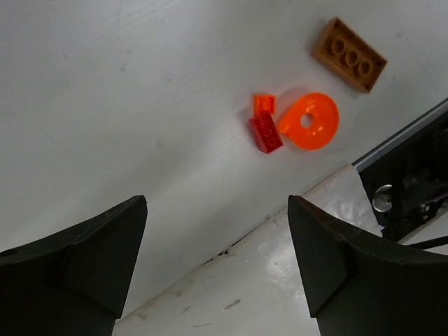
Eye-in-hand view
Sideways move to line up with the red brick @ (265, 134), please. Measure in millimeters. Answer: Roughly 38 mm right for the red brick @ (265, 134).
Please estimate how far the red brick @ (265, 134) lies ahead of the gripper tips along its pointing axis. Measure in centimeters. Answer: Roughly 8.2 cm.
